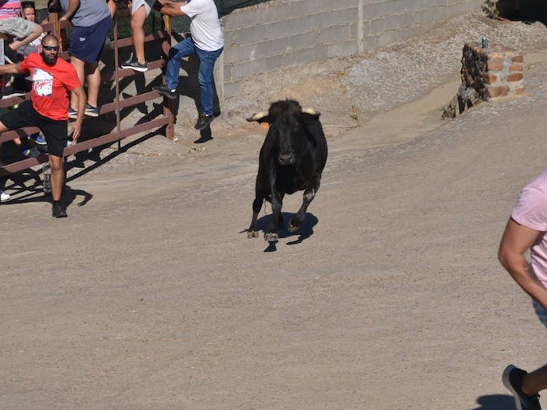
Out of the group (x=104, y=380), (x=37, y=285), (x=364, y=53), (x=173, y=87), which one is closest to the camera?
(x=104, y=380)

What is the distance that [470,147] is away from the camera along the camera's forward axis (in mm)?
13571

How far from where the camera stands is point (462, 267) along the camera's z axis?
9461 millimetres

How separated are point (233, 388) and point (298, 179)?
3.73m

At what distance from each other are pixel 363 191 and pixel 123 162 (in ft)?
13.0

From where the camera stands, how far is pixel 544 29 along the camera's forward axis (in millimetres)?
21456

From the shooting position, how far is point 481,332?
8.06 m

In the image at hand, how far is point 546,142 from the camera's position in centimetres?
1311

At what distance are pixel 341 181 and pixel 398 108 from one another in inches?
194

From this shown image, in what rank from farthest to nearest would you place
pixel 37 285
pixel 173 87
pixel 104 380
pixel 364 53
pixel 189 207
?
pixel 364 53, pixel 173 87, pixel 189 207, pixel 37 285, pixel 104 380

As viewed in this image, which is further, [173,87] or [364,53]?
[364,53]

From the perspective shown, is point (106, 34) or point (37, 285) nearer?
point (37, 285)

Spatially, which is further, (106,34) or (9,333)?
(106,34)

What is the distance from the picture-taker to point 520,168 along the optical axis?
12287 millimetres

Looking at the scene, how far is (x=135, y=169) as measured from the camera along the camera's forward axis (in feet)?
50.3

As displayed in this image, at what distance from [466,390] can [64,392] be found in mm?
2415

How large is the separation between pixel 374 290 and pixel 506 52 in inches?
284

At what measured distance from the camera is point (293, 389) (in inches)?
290

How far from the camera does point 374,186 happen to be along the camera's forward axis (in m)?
12.8

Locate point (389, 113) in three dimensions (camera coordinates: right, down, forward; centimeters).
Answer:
(168, -133, 1786)

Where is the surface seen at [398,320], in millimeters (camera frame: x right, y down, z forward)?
(862, 796, 8509)

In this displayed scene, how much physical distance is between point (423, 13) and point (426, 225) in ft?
34.9

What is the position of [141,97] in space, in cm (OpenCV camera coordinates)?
(-167, -136, 1565)
